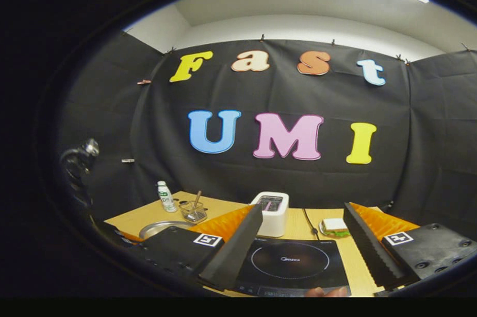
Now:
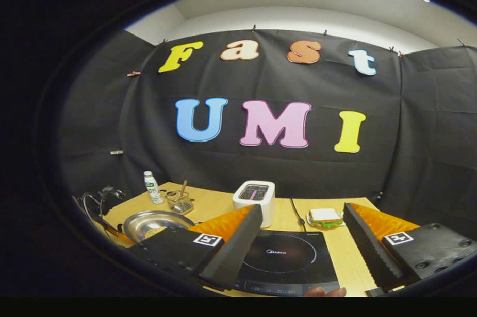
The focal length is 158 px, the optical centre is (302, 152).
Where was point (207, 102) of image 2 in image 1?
[219, 114]
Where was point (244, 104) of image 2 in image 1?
[257, 116]
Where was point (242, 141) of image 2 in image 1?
[255, 153]
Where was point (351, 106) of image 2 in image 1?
[362, 117]
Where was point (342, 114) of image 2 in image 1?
[353, 126]
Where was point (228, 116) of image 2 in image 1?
[241, 128]
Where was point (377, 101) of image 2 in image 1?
[387, 111]
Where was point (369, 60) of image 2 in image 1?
[378, 70]
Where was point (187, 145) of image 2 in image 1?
[201, 157]
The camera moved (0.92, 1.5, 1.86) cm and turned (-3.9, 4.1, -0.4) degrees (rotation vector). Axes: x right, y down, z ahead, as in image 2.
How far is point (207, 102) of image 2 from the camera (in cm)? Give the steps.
In image 1: (219, 114)
Lens distortion: too large to triangulate
Depth by eye ≈ 73.1 cm
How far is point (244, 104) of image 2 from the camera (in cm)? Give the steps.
In image 1: (257, 116)
Lens distortion: too large to triangulate
Depth by eye ≈ 75.3 cm
